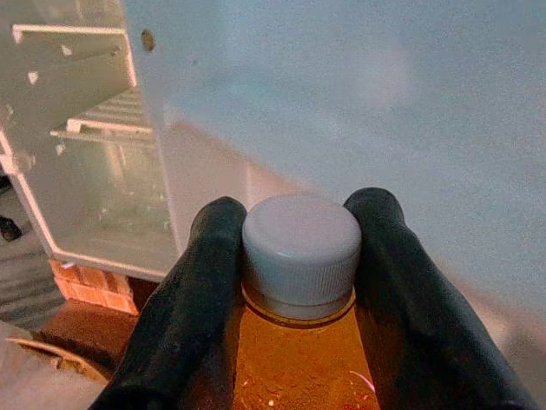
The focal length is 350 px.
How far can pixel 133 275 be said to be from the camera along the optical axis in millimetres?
679

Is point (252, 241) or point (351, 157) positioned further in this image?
point (351, 157)

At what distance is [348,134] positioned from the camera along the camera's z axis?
221mm

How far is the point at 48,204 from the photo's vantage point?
664mm

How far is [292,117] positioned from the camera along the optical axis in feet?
0.83

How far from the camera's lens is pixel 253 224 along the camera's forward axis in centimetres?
8.2

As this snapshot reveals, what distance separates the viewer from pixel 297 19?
0.736 feet

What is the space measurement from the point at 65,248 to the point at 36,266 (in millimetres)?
381

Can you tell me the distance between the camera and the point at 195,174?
340 millimetres

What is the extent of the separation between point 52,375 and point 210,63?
79.2 centimetres

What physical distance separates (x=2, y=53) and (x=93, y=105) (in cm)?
18.7

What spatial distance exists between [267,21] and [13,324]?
0.97 meters

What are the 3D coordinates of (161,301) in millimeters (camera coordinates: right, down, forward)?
(-20, 17, 63)

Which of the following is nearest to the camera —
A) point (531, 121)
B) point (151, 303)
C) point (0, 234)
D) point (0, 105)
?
point (151, 303)

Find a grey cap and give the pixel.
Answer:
[301, 247]

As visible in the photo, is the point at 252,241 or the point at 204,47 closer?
the point at 252,241

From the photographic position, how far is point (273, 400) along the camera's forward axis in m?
0.09

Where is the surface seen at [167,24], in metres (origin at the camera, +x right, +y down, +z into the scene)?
(-0.081, -0.138, 0.264)
